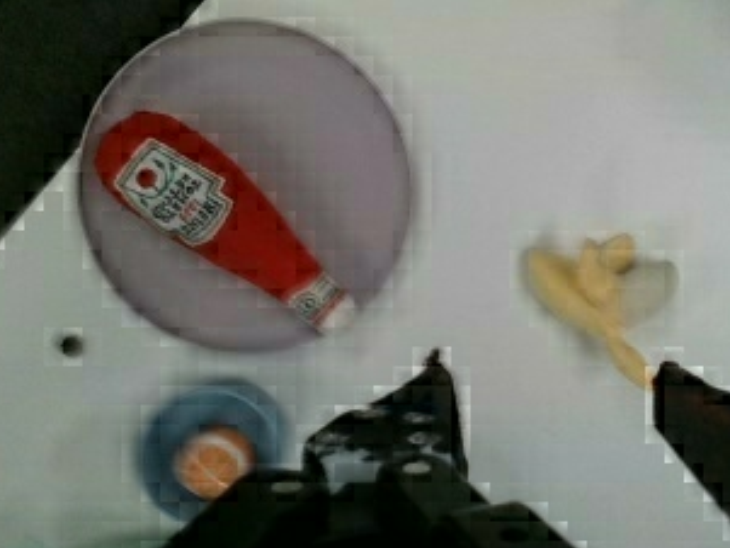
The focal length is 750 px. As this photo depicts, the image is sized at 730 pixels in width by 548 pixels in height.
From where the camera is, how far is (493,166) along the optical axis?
1.905ft

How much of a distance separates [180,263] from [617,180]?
34.7 centimetres

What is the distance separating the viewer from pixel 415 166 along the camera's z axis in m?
0.582

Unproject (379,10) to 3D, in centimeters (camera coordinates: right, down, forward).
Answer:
(1.1, -20.6, 58.3)

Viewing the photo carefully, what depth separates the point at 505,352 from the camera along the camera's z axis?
0.581 metres

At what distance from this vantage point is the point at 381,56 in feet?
1.918

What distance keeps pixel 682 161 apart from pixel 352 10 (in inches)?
11.25

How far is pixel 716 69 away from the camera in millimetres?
576

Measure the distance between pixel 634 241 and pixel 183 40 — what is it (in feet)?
1.255

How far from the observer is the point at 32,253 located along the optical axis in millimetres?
589

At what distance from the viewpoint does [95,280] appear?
589mm

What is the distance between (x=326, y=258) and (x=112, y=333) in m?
0.173

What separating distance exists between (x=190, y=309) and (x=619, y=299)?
334 mm

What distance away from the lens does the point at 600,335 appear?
0.572 meters

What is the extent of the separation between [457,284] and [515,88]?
0.161 m

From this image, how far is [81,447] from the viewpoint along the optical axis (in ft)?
1.936

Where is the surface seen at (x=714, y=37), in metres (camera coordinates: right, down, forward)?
(0.277, -0.188, 0.576)

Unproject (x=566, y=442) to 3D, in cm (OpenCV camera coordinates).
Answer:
(15.8, 13.2, 58.0)
